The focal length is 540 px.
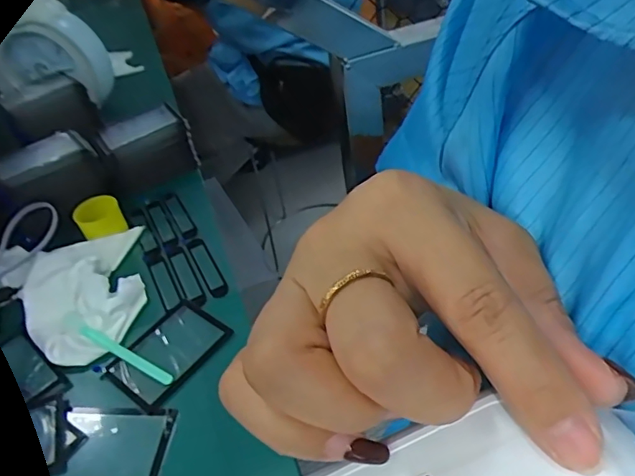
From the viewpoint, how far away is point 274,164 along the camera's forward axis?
5.981 ft

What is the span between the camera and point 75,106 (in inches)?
22.97

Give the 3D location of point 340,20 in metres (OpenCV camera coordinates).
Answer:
(0.014, -0.129, 0.320)

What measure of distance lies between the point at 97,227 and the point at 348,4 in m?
0.298

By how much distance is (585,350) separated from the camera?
0.133 meters

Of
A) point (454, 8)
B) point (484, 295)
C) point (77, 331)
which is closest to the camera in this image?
point (484, 295)

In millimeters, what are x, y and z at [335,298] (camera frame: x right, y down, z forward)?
(4, 15, 131)

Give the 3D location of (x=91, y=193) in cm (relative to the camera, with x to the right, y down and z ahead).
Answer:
(-21.2, -4.2, 50.6)

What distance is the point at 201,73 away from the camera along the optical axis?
1201 millimetres

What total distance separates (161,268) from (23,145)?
0.202 m

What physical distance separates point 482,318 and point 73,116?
56.7cm

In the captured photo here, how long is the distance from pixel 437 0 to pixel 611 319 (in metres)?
0.278

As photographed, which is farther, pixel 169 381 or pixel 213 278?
pixel 213 278

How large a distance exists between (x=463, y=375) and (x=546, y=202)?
7.3cm

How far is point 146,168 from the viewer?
0.541m

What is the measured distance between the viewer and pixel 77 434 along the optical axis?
36.1cm

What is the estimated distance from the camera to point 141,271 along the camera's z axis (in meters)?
0.467

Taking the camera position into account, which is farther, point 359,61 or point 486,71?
point 359,61

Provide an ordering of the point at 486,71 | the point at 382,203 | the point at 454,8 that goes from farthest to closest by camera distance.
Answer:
the point at 454,8 → the point at 486,71 → the point at 382,203

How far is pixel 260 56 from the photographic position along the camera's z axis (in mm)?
1046

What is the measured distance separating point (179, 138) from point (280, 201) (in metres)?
1.153

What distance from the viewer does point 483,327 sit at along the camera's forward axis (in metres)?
0.127

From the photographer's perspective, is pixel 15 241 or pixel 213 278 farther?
pixel 15 241
